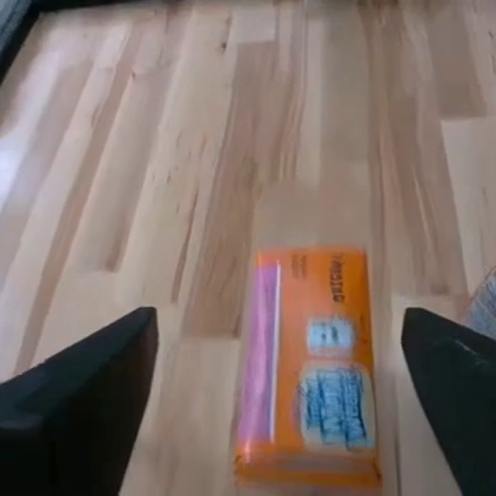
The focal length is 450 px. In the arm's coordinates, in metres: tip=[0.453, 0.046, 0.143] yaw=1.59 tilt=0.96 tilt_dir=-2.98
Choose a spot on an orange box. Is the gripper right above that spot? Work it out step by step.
Orange box: pixel (307, 422)
Spot straight below the gripper: (295, 360)
Error right in the picture ≈ 0.003 m
Error up in the picture ≈ -0.017 m
Picture right, in the arm's axes = (cos(yaw), sin(yaw)) = (cos(1.59), sin(1.59)) = (-0.019, 1.000)
Picture up, in the arm's axes = (-sin(yaw), cos(yaw)) = (-1.000, -0.019)
Move = error right * picture right + error up * picture up = 0.003 * (-0.019, 1.000) + (-0.017) * (-1.000, -0.019) = (0.017, 0.003) m
Goal = tip + move = (0.453, 0.046) + (0.017, 0.003) = (0.470, 0.049) m
Distance to move = sqrt(0.017^2 + 0.003^2) = 0.017 m
Lined up (within 0.02 m)? 0.017 < 0.02, so yes
